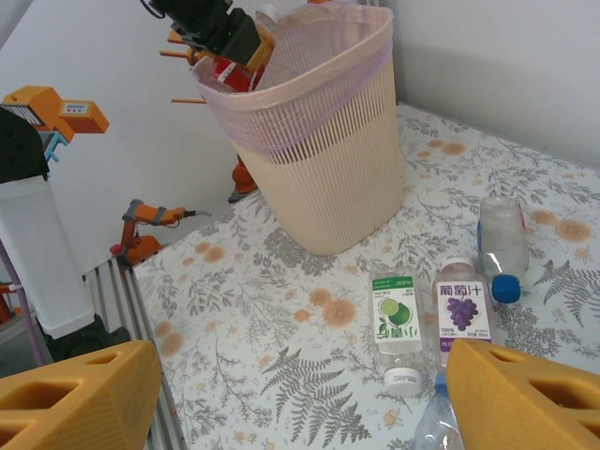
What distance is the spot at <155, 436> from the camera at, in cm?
Looks like 47.4 centimetres.

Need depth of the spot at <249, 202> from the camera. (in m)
It's roughly 0.778 metres from the lens.

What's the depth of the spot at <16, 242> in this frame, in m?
0.382 metres, roughly.

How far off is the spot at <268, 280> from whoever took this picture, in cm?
The spot at <268, 280> sits about 60.6 centimetres away.

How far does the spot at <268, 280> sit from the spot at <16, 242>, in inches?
approx 13.4 inches

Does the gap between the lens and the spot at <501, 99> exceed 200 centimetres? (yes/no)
no

